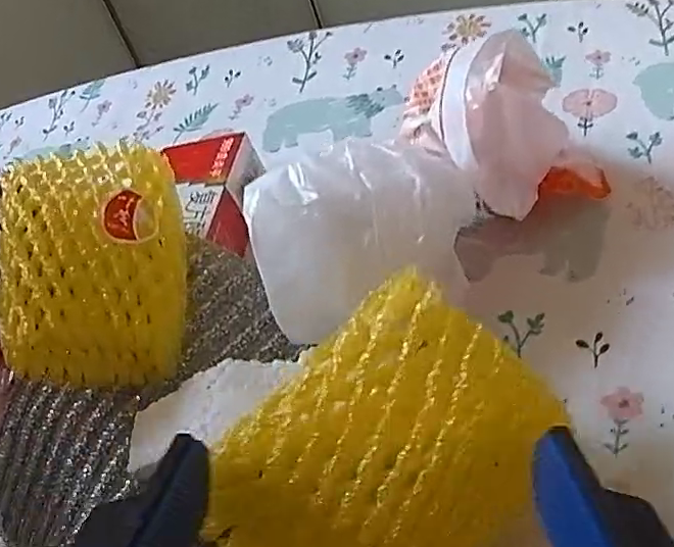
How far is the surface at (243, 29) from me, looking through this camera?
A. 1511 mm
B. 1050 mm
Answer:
B
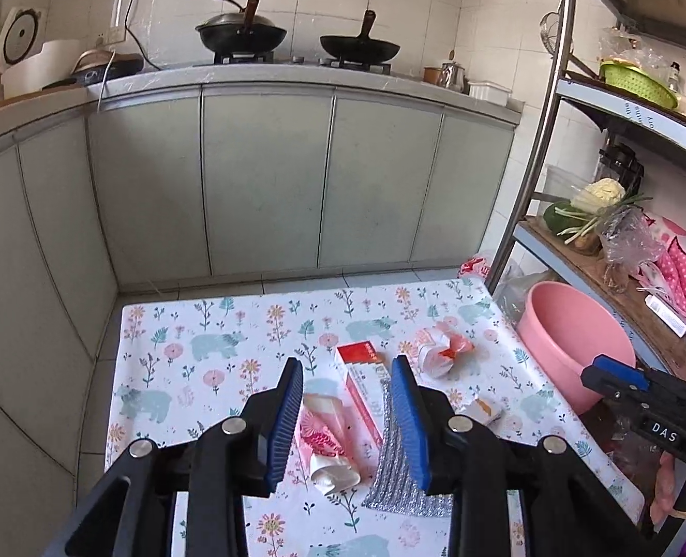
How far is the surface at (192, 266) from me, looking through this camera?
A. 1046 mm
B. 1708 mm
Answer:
A
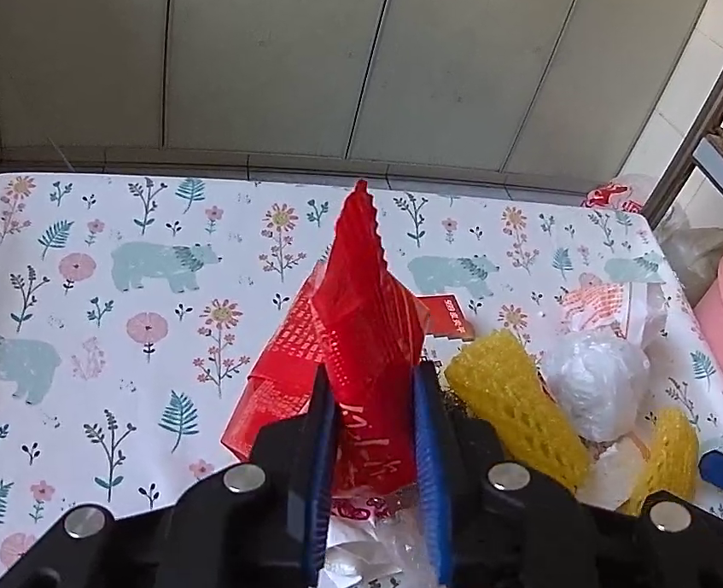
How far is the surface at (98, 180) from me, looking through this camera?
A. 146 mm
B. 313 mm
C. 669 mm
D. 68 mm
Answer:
B
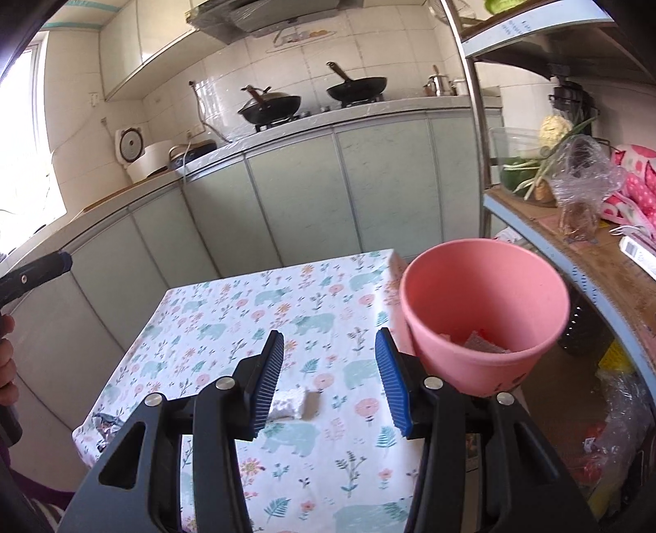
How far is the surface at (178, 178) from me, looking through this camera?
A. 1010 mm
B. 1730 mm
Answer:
A
